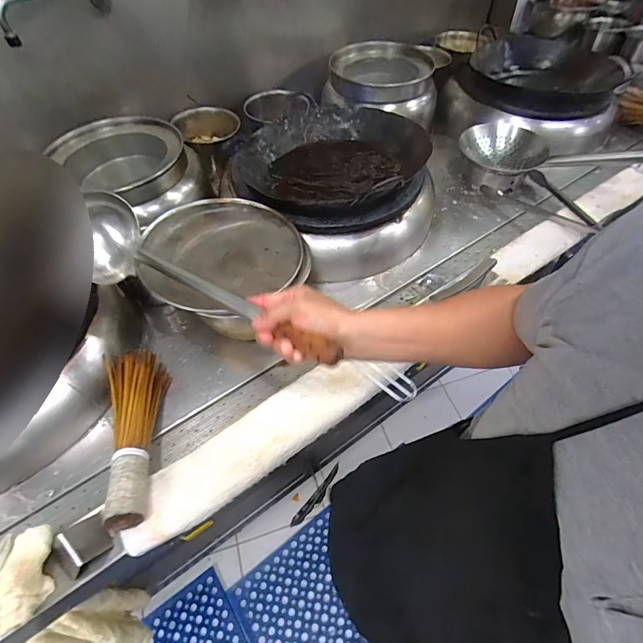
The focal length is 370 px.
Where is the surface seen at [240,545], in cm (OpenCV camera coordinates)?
(-26.0, 72.4, 120.6)

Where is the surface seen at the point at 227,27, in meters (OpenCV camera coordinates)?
(-0.314, -0.984, 1.248)

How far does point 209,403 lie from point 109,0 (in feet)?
3.19

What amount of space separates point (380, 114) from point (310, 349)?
31.40 inches

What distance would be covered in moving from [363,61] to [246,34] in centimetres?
41.7

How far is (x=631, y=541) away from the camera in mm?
170

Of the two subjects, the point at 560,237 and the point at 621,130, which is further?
the point at 621,130

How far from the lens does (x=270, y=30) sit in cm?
121.2

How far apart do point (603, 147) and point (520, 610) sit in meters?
1.34

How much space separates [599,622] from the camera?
0.18m

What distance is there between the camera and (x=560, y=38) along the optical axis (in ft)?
4.24

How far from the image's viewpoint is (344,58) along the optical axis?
1184mm

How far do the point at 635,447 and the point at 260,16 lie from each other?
1445mm

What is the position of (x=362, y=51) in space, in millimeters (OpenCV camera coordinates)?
(134, -880, 1214)

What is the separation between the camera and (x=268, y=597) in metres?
1.12

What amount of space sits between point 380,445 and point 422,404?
9.26 inches

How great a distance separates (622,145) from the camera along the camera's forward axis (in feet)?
3.74

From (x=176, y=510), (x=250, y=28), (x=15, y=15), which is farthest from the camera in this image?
(x=250, y=28)

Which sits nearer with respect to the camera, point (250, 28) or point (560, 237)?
point (560, 237)

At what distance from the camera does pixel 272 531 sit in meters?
1.23

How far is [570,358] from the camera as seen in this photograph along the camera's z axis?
219 mm

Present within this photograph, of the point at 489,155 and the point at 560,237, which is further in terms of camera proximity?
the point at 489,155

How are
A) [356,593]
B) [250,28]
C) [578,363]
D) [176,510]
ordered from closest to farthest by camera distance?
[578,363] → [176,510] → [356,593] → [250,28]
